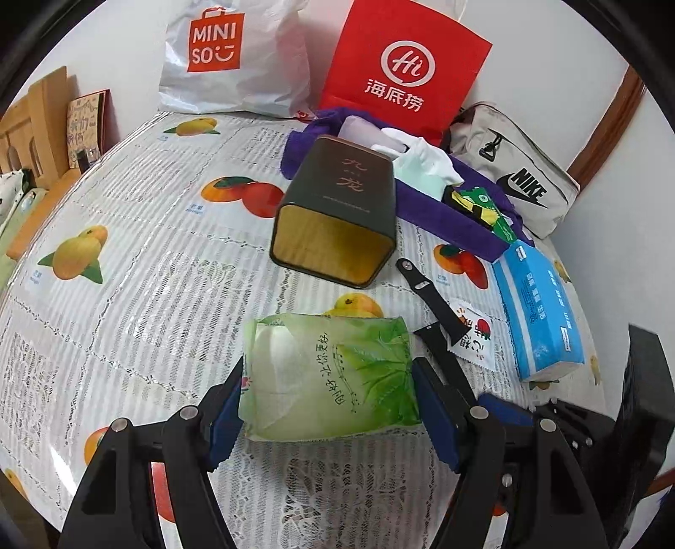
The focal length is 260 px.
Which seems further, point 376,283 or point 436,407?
point 376,283

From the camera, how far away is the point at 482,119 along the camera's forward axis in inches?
13.92

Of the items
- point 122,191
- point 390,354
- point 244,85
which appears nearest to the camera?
point 390,354

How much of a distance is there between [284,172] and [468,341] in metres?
0.25

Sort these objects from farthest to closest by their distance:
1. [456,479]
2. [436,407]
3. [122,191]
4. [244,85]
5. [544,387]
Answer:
[244,85] → [544,387] → [122,191] → [456,479] → [436,407]

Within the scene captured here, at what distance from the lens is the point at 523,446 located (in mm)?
55

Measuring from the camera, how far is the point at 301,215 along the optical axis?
0.15 metres

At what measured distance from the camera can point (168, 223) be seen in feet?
0.60

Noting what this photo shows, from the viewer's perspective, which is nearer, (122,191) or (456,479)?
(456,479)

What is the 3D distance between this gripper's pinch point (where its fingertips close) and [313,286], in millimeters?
78

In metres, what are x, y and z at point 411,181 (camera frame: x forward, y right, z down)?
(0.286, 0.096, -0.137)

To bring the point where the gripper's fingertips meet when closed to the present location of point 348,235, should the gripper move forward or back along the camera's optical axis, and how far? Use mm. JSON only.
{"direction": "forward", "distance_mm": 32}

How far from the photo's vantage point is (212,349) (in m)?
0.15

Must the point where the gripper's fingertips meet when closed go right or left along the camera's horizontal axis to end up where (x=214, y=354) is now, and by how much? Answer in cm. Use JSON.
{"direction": "left", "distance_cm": 7.3}

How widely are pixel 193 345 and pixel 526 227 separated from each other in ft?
2.05

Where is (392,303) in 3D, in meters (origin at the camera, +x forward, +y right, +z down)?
(0.210, 0.048, 0.009)

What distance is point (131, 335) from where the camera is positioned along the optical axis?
0.13m

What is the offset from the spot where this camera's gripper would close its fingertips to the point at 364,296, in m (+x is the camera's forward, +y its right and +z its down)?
(0.075, 0.025, -0.032)

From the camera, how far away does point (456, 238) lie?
28.0cm

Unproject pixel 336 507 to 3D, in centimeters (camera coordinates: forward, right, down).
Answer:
(11.5, 0.2, 12.7)

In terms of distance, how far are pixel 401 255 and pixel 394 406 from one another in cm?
17.5

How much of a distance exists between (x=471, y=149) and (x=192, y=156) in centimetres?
46.4

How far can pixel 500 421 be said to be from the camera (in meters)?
0.06

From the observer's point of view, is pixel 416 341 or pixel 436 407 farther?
pixel 416 341

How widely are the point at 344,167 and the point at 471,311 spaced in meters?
0.18

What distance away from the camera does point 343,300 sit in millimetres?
198

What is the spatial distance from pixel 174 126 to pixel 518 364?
0.54 meters
